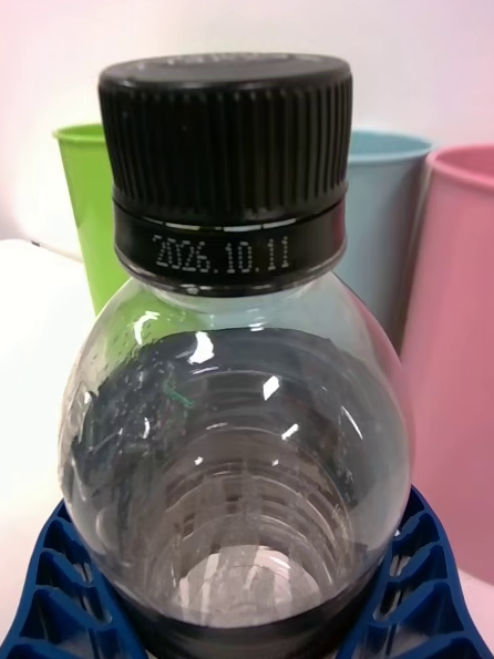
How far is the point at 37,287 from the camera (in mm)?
614

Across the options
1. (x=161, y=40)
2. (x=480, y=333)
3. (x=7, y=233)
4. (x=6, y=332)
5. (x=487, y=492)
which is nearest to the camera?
(x=480, y=333)

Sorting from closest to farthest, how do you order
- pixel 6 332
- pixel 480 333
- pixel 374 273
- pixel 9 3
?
1. pixel 480 333
2. pixel 374 273
3. pixel 6 332
4. pixel 9 3

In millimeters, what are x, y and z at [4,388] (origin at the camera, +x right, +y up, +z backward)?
(-233, -56, -412)

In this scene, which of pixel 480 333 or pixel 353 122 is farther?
pixel 353 122

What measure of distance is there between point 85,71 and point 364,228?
45.4 centimetres

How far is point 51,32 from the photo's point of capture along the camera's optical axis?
52.3 cm

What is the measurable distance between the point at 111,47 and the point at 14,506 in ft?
1.556

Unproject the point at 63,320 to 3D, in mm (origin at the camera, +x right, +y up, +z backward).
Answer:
(-225, 11, -528)

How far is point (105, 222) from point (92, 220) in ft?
0.050

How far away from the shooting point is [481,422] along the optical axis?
217mm

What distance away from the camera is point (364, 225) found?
0.800 ft

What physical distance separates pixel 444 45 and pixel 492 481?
0.282 meters

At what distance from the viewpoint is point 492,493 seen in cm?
22.8

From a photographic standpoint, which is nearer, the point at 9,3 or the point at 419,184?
the point at 419,184

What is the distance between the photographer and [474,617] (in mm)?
238

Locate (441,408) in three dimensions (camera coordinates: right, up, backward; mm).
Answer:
(104, -42, -235)

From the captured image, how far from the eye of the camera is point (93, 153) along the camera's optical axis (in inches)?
12.57

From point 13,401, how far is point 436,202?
0.381m

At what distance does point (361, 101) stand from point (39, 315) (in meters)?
0.435

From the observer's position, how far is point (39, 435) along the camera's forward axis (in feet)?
1.173

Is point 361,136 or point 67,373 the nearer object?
point 361,136

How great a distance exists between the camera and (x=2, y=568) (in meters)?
0.260
